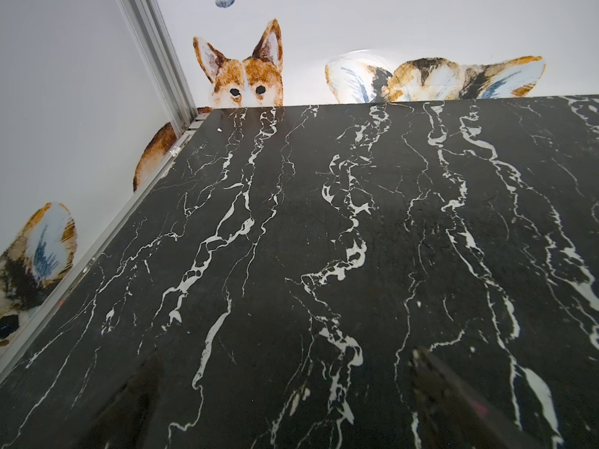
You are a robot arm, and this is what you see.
> Depth to the surface at column 75, row 283, please.
A. 51.1 centimeters B. 24.4 centimeters C. 224.3 centimeters D. 107.1 centimeters
B. 24.4 centimeters
> Depth to the surface at column 2, row 184, please.
A. 165.6 centimeters B. 84.0 centimeters C. 21.6 centimeters D. 42.6 centimeters
C. 21.6 centimeters
> Depth to the surface at column 209, row 76, please.
A. 21.9 centimeters B. 11.5 centimeters C. 41.9 centimeters
C. 41.9 centimeters
> Depth to the surface at column 136, row 415, please.
A. 7.5 centimeters B. 1.2 centimeters C. 2.2 centimeters D. 4.1 centimeters
A. 7.5 centimeters
> Depth to the surface at column 174, row 40, please.
A. 152.4 centimeters B. 39.0 centimeters C. 77.1 centimeters D. 301.5 centimeters
B. 39.0 centimeters
> Depth to the surface at column 42, row 18, please.
A. 14.3 centimeters B. 23.3 centimeters C. 61.3 centimeters D. 37.8 centimeters
B. 23.3 centimeters
